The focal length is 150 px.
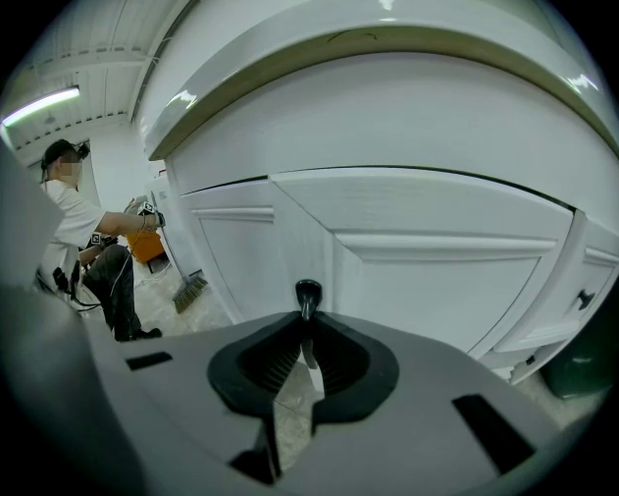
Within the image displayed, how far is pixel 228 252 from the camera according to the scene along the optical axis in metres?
0.26

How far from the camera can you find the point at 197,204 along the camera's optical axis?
0.738ft

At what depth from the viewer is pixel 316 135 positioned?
0.335 feet

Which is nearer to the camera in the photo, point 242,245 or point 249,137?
point 249,137

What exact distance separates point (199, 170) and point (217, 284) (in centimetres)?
28.3

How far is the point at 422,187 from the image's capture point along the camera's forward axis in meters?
0.10

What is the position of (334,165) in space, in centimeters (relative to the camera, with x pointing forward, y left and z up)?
(11.3, -2.1, 6.9)

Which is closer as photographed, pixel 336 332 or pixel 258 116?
pixel 336 332

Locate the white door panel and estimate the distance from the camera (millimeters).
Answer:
(437, 271), 125 millimeters

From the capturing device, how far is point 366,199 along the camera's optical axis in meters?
0.12

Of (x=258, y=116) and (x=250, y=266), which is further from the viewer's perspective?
(x=250, y=266)

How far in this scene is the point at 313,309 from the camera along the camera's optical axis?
108 mm

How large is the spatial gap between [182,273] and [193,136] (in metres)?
1.33

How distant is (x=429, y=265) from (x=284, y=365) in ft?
0.51

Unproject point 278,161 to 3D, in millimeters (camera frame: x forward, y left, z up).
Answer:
(128, 30, 83)

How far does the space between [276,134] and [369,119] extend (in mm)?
82

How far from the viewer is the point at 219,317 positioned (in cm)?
73.7

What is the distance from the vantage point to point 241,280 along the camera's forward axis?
0.28m
